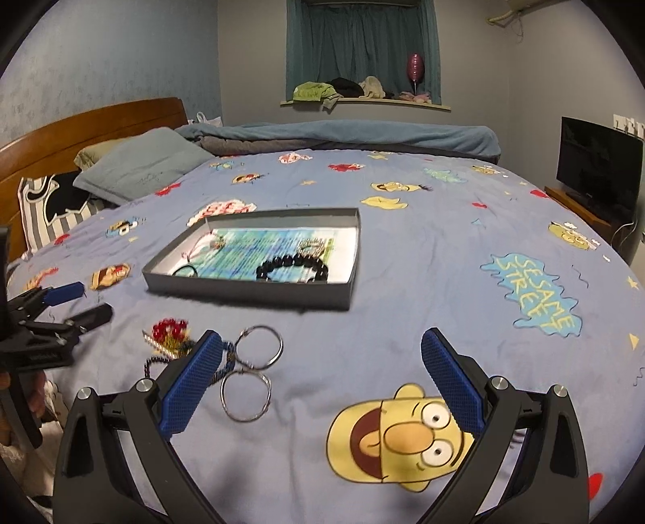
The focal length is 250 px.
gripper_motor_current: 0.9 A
Please tell me the depth of the spot at x=417, y=198 as seen from the camera. Measure in centimeters. A rough figure will do.
Answer: 51 centimetres
The spot at x=352, y=258 or the spot at x=342, y=137: which one is nearer the camera?
Answer: the spot at x=352, y=258
What's the camera depth reading for the blue cartoon-print bedspread at x=444, y=282 (centimeters)? A rough figure will do.
Answer: 26 centimetres
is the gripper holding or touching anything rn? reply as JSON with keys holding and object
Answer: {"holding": false, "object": null}
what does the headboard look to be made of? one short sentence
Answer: It looks like brown wood.
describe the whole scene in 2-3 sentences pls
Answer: A bedroom with a large bed covered in a cartoon-print sheet, with a shallow box of bracelets and some loose jewellery lying on it. Pillows sit against the headboard on the left, and a dark TV stands on the right. Behind the bed is a curtained window with a few items and a balloon on its ledge.
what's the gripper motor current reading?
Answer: 0.9 A
